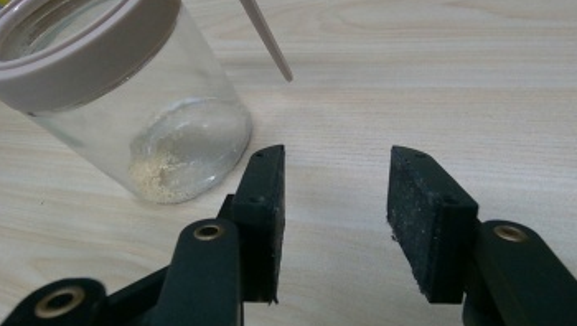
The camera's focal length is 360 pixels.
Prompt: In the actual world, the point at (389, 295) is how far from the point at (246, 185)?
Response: Somewhere around 83 mm.

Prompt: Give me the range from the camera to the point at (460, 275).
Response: 74 mm.

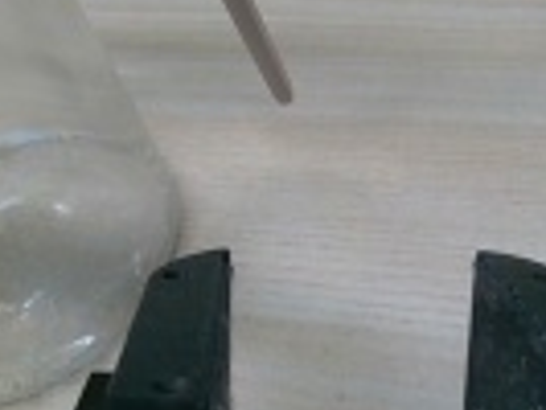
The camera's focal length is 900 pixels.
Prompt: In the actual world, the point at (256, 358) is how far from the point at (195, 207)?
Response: Somewhere around 43 mm.

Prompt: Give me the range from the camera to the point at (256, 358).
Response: 171 mm.

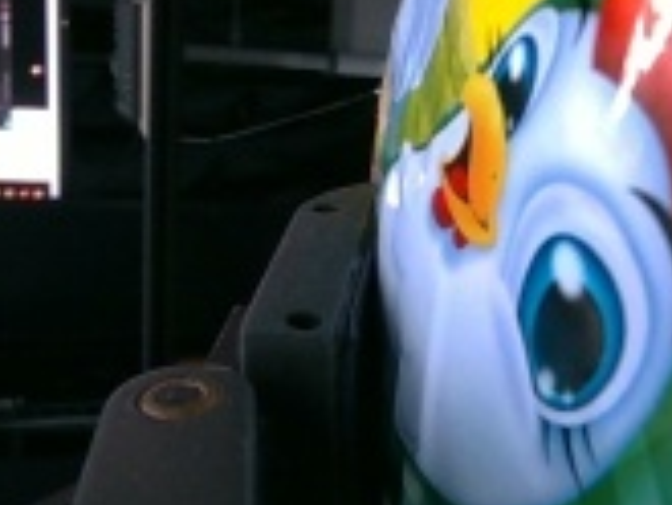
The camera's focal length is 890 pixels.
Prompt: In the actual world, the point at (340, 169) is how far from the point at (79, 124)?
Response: Somewhere around 555 mm.

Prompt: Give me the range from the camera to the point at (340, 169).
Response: 1999 mm.

